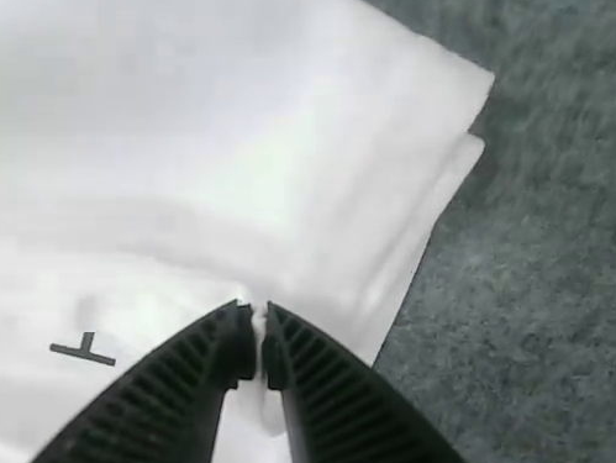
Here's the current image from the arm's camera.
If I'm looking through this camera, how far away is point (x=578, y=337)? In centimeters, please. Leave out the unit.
15.7
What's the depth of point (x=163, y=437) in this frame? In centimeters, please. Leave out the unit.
8.9
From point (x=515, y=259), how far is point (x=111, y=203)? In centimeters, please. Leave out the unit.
10.4
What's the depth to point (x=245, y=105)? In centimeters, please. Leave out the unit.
12.9
